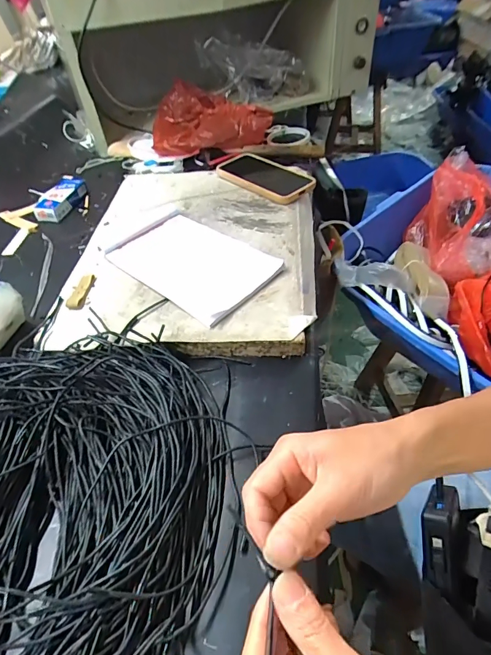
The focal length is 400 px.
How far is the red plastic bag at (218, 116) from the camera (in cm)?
85.0
